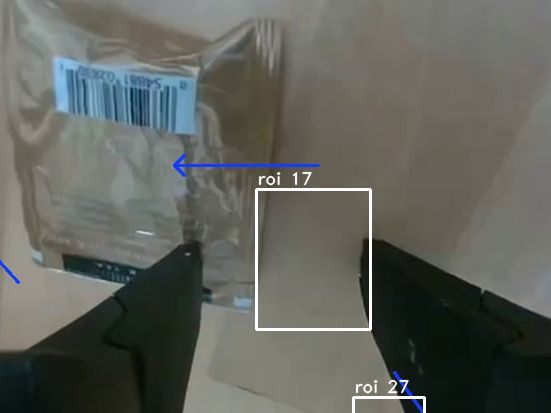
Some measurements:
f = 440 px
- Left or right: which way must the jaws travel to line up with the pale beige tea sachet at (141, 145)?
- Left.
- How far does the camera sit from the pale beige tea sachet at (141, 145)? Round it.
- 10 centimeters.
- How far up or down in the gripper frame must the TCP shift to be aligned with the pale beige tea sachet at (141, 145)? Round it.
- Up: 3 centimeters.
